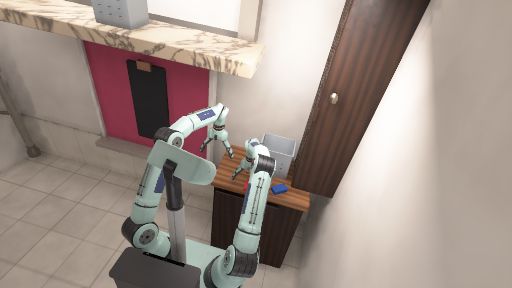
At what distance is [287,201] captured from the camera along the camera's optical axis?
5.324 ft

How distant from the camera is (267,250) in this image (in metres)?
2.019

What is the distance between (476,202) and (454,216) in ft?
0.217

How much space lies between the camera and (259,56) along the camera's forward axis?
1.358 meters

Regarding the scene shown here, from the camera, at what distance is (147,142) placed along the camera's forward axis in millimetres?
2273

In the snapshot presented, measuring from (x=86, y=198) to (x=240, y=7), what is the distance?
2.202 m

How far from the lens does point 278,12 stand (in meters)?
1.506

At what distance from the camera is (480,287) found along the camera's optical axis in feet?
1.534

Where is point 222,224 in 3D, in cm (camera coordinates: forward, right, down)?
(191.5, -25.1, 60.3)

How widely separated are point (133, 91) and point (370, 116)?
5.503 feet

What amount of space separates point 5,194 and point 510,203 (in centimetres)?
331.2

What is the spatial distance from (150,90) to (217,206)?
0.996m

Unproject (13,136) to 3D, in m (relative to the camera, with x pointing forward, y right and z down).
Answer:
(2.507, -2.379, -0.074)

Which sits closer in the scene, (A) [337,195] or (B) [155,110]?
(A) [337,195]

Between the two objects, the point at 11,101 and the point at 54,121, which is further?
the point at 54,121

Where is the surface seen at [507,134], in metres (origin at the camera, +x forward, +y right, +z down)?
(0.493, 0.485, -0.018)

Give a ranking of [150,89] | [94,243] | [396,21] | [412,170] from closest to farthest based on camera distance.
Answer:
1. [412,170]
2. [396,21]
3. [150,89]
4. [94,243]

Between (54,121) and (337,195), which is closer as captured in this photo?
(337,195)

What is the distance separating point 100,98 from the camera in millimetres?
2099

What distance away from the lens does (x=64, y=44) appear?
6.447 ft

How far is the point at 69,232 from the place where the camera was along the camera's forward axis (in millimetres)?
2124

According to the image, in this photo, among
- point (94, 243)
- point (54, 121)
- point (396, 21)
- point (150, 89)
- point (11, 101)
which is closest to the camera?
point (396, 21)

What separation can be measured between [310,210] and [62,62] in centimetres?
243.9
